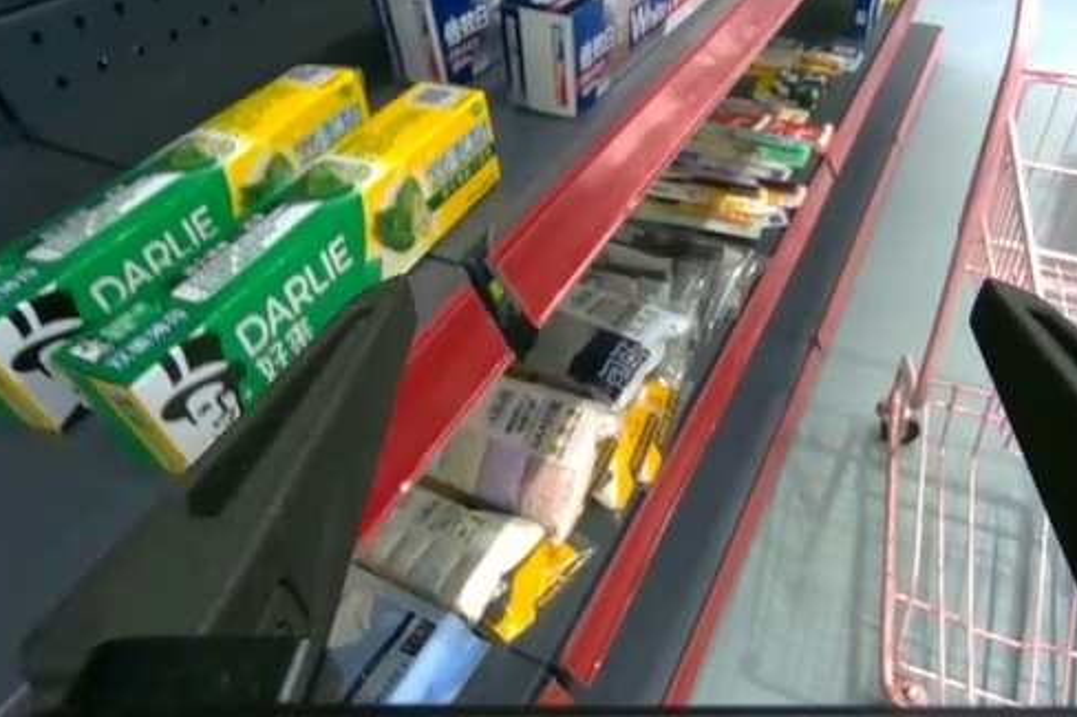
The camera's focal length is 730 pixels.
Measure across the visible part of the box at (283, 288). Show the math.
Physical size ≈ 17.9 cm
Edges: (108, 420), (491, 132)
Apparent size = √((491 - 108)² + (420 - 132)²) = 479 px
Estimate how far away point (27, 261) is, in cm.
23.8
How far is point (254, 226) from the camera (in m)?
0.25
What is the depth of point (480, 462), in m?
0.67
